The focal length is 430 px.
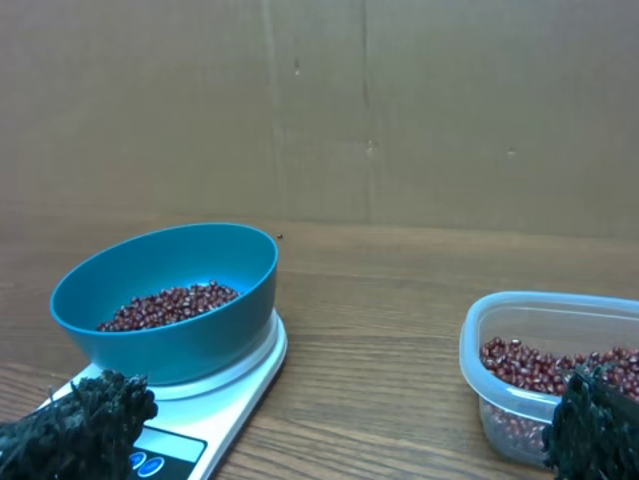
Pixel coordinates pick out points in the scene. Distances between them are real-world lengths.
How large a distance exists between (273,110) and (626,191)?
0.49 metres

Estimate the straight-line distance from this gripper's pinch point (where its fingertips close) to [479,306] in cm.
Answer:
24.5

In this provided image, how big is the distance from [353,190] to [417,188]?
95 mm

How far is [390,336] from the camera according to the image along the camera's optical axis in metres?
0.41

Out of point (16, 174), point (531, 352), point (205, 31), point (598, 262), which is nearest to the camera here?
point (531, 352)

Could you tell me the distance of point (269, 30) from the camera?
1.952ft

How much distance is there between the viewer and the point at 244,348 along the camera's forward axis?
0.33 m

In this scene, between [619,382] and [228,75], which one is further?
[228,75]

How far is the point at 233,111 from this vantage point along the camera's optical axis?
66.1 cm

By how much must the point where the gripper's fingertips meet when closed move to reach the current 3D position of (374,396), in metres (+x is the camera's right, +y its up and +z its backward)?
(0.037, -0.090, -0.246)

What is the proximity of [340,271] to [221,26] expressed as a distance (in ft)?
1.26

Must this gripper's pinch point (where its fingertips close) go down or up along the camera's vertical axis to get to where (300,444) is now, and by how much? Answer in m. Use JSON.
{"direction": "down", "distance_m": 0.110}

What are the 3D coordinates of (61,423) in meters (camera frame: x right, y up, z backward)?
(-0.044, -0.031, -0.077)

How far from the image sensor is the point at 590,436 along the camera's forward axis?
80 millimetres

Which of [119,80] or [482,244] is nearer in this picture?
[482,244]

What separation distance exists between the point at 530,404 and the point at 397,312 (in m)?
0.21

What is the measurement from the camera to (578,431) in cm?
8.4

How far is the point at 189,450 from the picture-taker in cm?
28.9

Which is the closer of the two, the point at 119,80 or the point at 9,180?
the point at 119,80

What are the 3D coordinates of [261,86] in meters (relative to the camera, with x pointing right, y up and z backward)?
(-0.082, 0.222, -0.630)

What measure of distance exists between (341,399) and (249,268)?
143 mm

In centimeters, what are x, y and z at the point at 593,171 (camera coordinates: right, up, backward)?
(34.9, 8.8, -52.1)

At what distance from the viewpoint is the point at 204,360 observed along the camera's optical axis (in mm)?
304

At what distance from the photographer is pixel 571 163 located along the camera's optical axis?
1.727ft

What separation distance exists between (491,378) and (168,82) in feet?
2.08

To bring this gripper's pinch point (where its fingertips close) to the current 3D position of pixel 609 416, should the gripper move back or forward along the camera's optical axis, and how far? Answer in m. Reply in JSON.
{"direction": "back", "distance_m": 0.021}

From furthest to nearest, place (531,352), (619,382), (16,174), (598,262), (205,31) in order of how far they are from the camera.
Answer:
(16,174)
(205,31)
(598,262)
(531,352)
(619,382)
